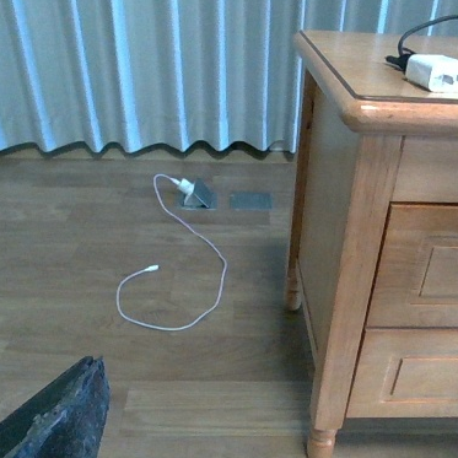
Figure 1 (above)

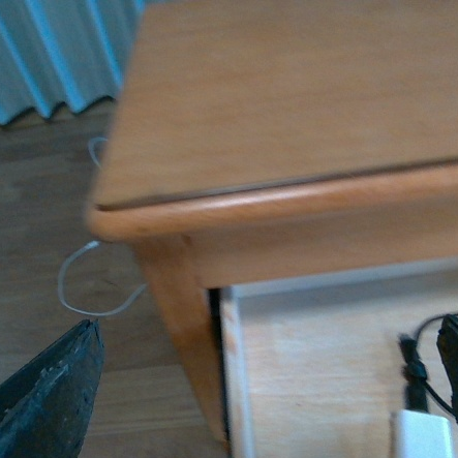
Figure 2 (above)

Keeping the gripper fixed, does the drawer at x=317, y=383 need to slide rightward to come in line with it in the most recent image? nope
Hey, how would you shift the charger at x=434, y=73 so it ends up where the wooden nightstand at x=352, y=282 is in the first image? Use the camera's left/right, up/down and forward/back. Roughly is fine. 0.05 m left, 0.18 m down, 0.10 m forward
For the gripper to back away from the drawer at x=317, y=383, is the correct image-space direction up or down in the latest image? up
